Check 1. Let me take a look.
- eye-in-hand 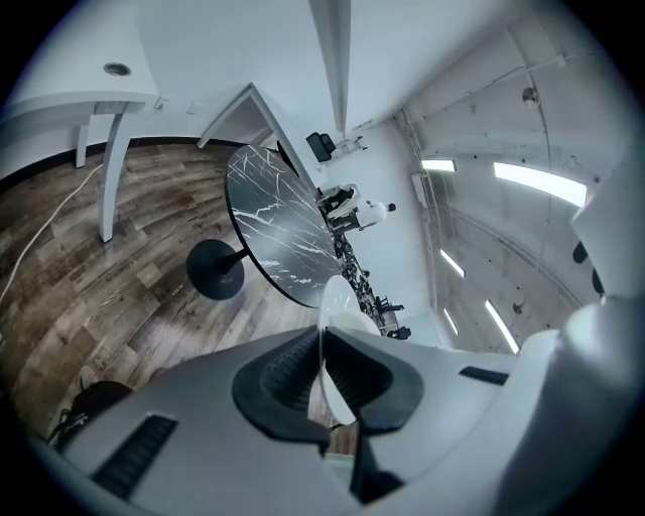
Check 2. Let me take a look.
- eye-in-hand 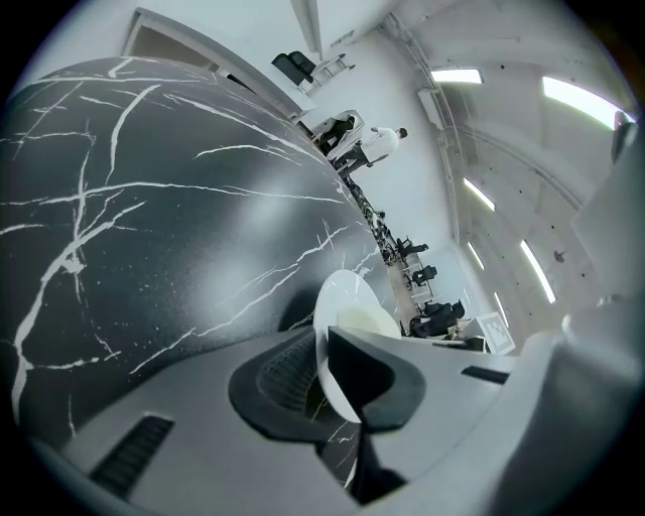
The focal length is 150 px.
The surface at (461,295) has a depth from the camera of 417.8 centimetres.
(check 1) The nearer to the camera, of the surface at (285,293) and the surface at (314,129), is the surface at (285,293).
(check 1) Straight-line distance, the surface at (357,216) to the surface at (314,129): 214.9 centimetres.
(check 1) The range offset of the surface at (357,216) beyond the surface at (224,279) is 270.4 centimetres.
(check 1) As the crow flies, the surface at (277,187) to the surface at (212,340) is 89.9 centimetres.
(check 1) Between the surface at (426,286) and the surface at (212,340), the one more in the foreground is the surface at (212,340).
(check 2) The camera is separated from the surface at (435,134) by 291.2 centimetres.
